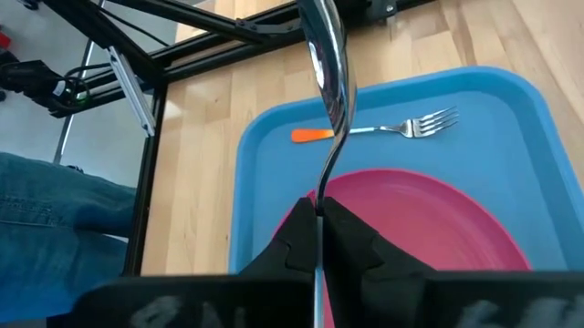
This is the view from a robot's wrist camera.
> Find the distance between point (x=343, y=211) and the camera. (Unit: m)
around 0.090 meters
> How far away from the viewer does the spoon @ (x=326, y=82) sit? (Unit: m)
around 0.088 meters
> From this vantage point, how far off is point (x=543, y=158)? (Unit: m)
around 0.288 meters
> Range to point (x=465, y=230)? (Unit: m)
around 0.280 meters
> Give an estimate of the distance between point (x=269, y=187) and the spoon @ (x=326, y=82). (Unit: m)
around 0.315 meters
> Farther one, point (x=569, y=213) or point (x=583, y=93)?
point (x=583, y=93)
